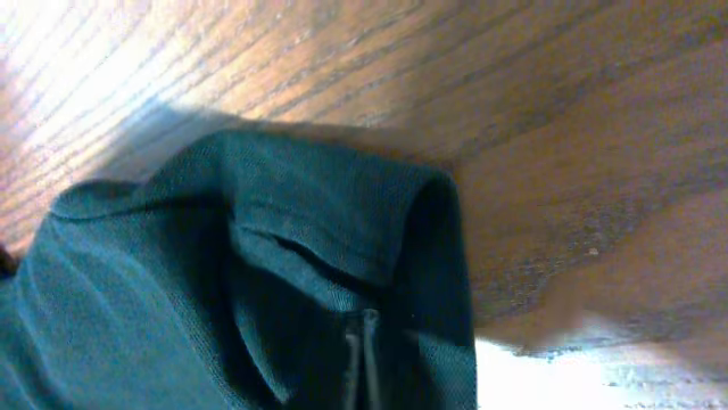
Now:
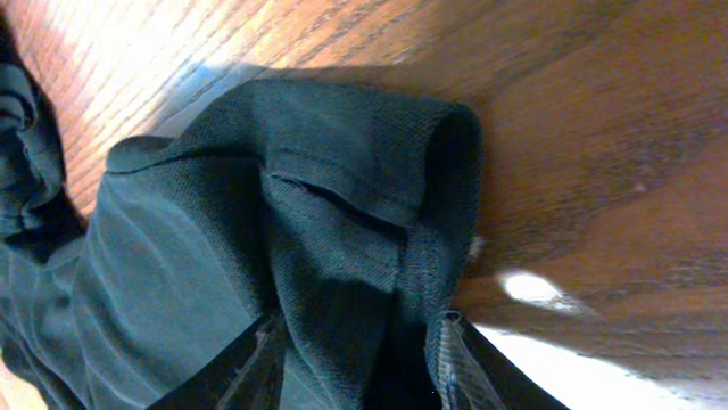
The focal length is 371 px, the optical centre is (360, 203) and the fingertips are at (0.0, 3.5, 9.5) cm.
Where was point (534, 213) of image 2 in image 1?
[500, 272]
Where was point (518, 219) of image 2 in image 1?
[485, 277]
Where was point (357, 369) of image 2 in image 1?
out of view
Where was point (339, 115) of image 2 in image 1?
[314, 170]
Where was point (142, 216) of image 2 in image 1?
[90, 264]
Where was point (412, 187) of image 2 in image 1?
[388, 247]
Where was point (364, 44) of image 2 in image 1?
[340, 104]
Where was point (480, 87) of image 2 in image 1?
[451, 153]
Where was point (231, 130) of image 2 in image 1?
[199, 180]
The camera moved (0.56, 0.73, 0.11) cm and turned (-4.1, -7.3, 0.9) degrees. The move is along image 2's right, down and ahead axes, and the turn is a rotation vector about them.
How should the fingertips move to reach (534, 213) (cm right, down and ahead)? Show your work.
Match in image 1: (500, 272)
Lens distortion: small
Without the rotation = (500, 272) rotated by (4.1, 7.3, -0.9) degrees = (556, 245)
Shift in y = 245 - 213 = 32 px
Pixels from centre = 245 - 203 = 42 px
Depth = (focal length * move down - pixels from centre * move ahead) / shift = (371 * 0.73 - 42 * 0.11) / 32 = (270.83 - 4.62) / 32 = 266.21 / 32 = 8.3 cm
Right of the camera = (x - centre x) * depth / focal length = (534 - 360) * 8.3 / 371 = 3.9 cm
Down from the camera = (y - centre y) * depth / focal length = (213 - 203) * 8.3 / 371 = 0.2 cm
From the fingertips = (right, down, depth) - fingertips = (3.9, 0.2, 8.3) - (0.0, 3.5, 9.5) = (3.9, -3.3, -1.2) cm
Is that point where the fingertips would close? no
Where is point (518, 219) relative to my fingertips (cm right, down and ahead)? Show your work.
Match in image 1: (485, 277)
Lens distortion: small
Without the rotation = (485, 277) rotated by (4.1, 7.3, -0.9) degrees = (539, 250)
Shift in y = 250 - 219 = 31 px
Pixels from centre = 250 - 203 = 47 px
Depth = (focal length * move down - pixels from centre * move ahead) / shift = (371 * 0.73 - 47 * 0.11) / 31 = (270.83 - 5.17) / 31 = 265.66 / 31 = 8.6 cm
Right of the camera = (x - centre x) * depth / focal length = (518 - 360) * 8.6 / 371 = 3.7 cm
Down from the camera = (y - centre y) * depth / focal length = (219 - 203) * 8.6 / 371 = 0.4 cm
From the fingertips = (right, down, depth) - fingertips = (3.7, 0.4, 8.6) - (0.0, 3.5, 9.5) = (3.7, -3.1, -0.9) cm
Is that point where the fingertips would close? no
